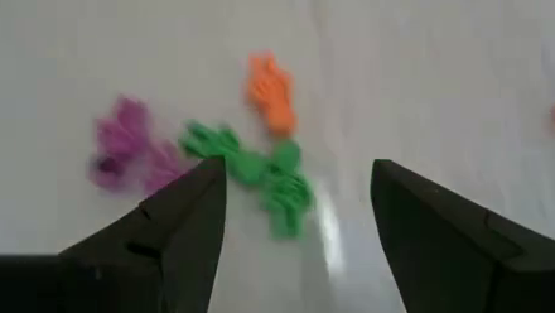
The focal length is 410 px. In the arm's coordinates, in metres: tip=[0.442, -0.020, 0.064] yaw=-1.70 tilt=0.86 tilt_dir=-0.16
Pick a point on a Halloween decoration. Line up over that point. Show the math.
Halloween decoration: pixel (252, 157)
Where the gripper would land: (283, 217)
Error right in the image ≈ -0.012 m
Error up in the image ≈ 0.023 m
Image right, in the arm's axes = (cos(yaw), sin(yaw)) = (cos(-1.70), sin(-1.70)) = (-0.129, -0.992)
Image up, in the arm's axes = (-sin(yaw), cos(yaw)) = (0.992, -0.129)
Move = error right × image right + error up × image up = -0.012 × (-0.129, -0.992) + 0.023 × (0.992, -0.129) = (0.024, 0.009) m
Goal = tip + move = (0.442, -0.020) + (0.024, 0.009) = (0.466, -0.011) m
Distance to move = √(0.024² + 0.009²) = 0.026 m
Lined up to begin with (within 0.02 m)? 0.026 ≥ 0.02, so no
